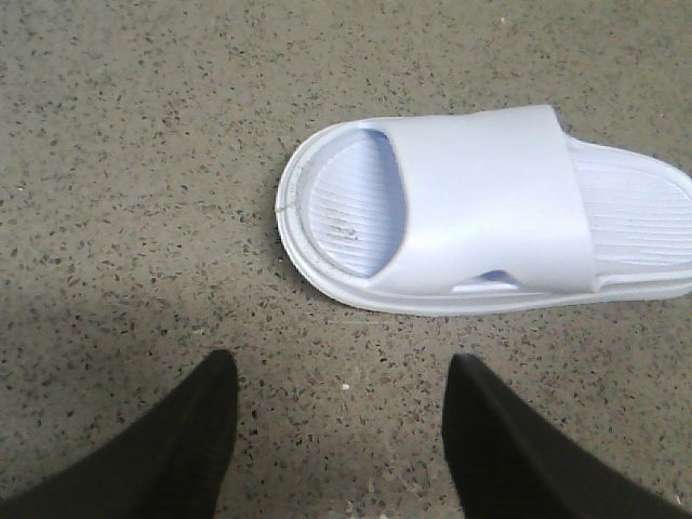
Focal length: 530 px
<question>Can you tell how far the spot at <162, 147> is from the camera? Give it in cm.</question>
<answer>roughly 24.3 centimeters</answer>
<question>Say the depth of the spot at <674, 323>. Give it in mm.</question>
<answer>roughly 292 millimeters</answer>
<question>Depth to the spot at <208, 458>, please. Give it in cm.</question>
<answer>roughly 8.9 centimeters</answer>
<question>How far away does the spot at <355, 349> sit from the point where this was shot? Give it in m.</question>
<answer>roughly 0.233 meters</answer>
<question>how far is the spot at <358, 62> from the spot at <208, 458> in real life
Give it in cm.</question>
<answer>roughly 25.1 centimeters</answer>
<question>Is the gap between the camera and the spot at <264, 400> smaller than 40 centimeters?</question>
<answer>yes</answer>
